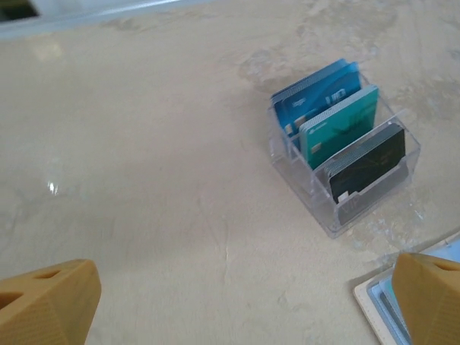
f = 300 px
Can you say whether the teal credit card at [330, 131] must move left to come in line with the gripper, which is not moving?
A) Yes
B) No
A) Yes
So in this frame, is the gripper off to the left or the right of the black VIP card at [362, 166]?
A) left
B) right
A) left
After the gripper moves 0.3 metres in its pointing direction, are the fingertips short of the point level with the card holder at [309, 185]?
A) No
B) Yes
A) No
If the robot picked up the card holder at [309, 185], which way would it have to carry it in the image to reach the teal credit card at [330, 131], down or up?
A) up
B) down
A) up
What's the sideways direction that gets the gripper clear of the card holder at [309, 185]?
A) right
B) left
B) left
